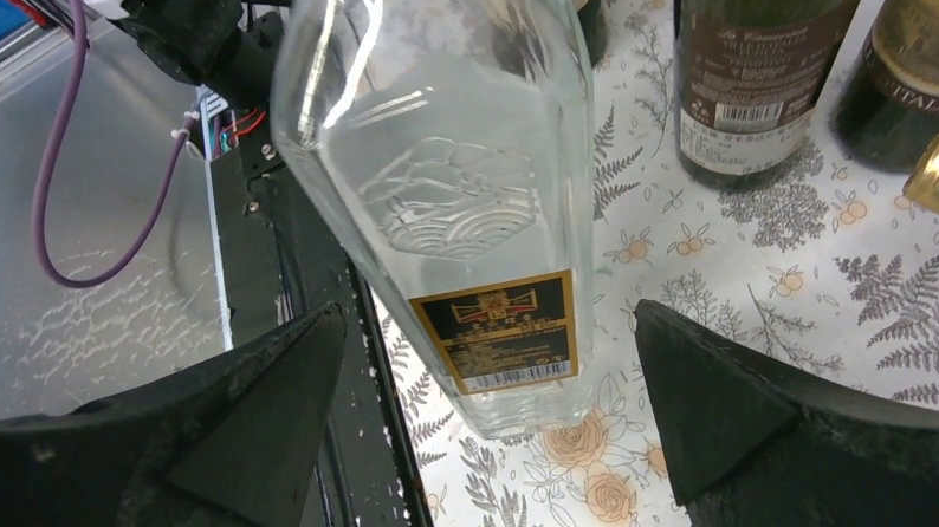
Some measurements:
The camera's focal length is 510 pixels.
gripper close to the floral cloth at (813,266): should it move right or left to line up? right
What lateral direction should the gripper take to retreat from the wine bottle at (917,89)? left
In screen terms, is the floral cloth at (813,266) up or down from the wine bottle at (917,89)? down
